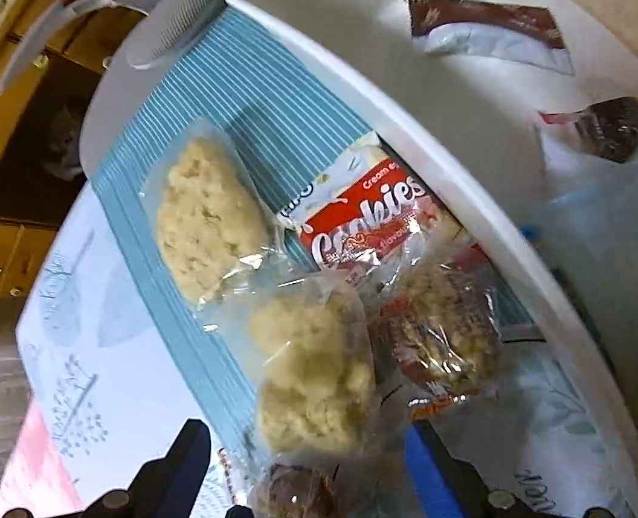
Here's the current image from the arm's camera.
Estimate how far from the lens the brown snack packet at pixel [300, 505] is. [millimeters] A rough figure will do.
139 mm
Give me the range from the camera to the red-wrapped brown packet at pixel [439, 330]. [millimeters] A rough figure will do.
134 mm
How far off is the white storage bin at pixel [427, 113] from whoever took this picture? [millimeters] A rough figure will do.
167 mm
At what distance from the camera does the pale yellow snack packet at pixel [312, 378] appear? [millimeters] A rough figure will do.
142 mm
Nearer to camera: the surface at [362, 24], or the surface at [46, 494]?
The surface at [362, 24]
How far off is the surface at [265, 300] from whoever took this picture? [millimeters] A rough figure will do.
155 mm
